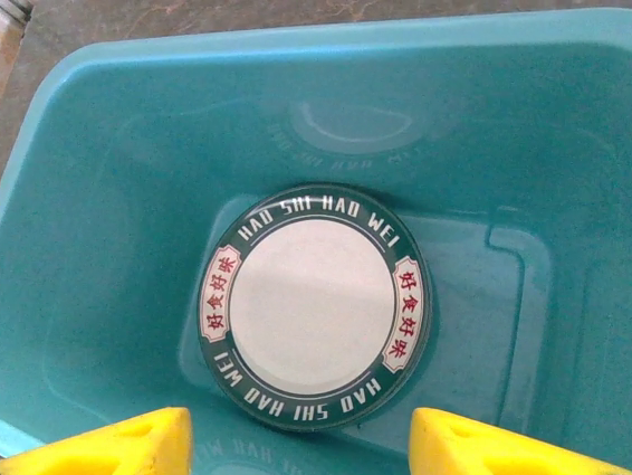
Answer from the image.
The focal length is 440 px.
Input: Looking down the gripper's axis, how far ahead of the tips is the teal bin at (x=500, y=129), in cm? A rough figure will do. Leave out the unit.
Output: 15
Input: left or right for the teal bin at (x=500, y=129)
Output: right
Input: How much up-down offset separates the teal bin at (x=500, y=129) from the TCP's approach line in the tool frame, in cm? A rough figure will do. Leave out the unit. Positive means up.
Output: +4
